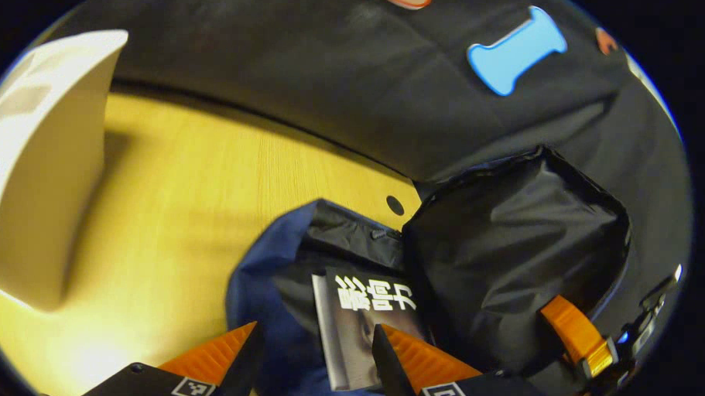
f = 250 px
Work out which of the spot at x=484, y=114 and the spot at x=254, y=42 is closer to the camera. -> the spot at x=254, y=42
Tell which is farther away: the spot at x=477, y=382 or the spot at x=405, y=118. -> the spot at x=405, y=118
From where this photo was taken, how far away is the spot at x=249, y=342? -> 104 millimeters
the spot at x=131, y=308 vs the spot at x=519, y=135, which is further away -> the spot at x=519, y=135
How far from the spot at x=477, y=382 is the spot at x=405, y=118? -> 447 millimeters
